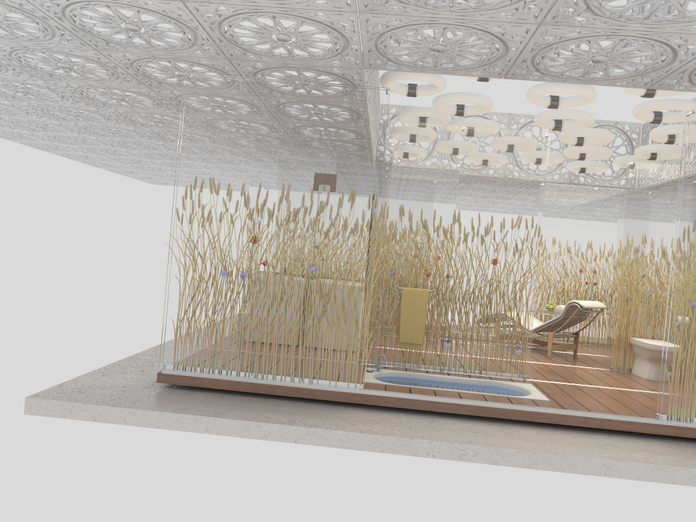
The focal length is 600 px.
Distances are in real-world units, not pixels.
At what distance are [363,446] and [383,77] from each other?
3.82 metres

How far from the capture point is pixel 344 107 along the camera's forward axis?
518 cm

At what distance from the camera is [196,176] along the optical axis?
526cm

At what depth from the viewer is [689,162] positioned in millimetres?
5010

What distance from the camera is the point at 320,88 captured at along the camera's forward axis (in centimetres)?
519

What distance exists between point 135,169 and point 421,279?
11.1m

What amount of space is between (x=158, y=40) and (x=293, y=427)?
3.33 metres

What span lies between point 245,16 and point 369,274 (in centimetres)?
226

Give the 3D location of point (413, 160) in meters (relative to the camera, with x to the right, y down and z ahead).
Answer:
(0.70, -1.07, 6.39)

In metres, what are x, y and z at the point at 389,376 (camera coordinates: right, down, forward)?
(0.42, 1.17, 6.13)

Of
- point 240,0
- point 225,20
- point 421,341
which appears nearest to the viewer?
point 240,0

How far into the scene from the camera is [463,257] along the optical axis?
251 inches

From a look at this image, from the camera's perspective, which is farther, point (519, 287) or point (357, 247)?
point (519, 287)

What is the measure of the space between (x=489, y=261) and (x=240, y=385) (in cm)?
287

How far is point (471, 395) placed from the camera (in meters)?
5.36

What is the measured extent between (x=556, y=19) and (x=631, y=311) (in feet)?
15.5

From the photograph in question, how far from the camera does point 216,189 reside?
5250 mm

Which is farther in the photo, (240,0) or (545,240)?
(545,240)

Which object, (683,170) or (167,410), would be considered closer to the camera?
(167,410)

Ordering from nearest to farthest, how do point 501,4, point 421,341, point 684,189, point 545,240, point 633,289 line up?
point 501,4 < point 684,189 < point 421,341 < point 633,289 < point 545,240

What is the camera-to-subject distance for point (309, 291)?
17.1ft

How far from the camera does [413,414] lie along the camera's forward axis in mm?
5196

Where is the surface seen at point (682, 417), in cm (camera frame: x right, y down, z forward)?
(279, 131, 503)
